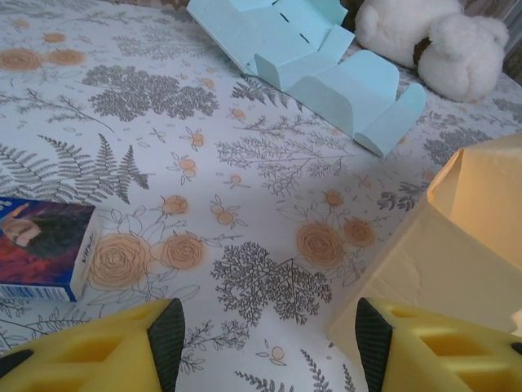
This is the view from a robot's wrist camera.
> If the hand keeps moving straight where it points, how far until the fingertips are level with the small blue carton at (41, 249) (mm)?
Still 69 mm.
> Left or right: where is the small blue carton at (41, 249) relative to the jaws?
The small blue carton at (41, 249)? left.
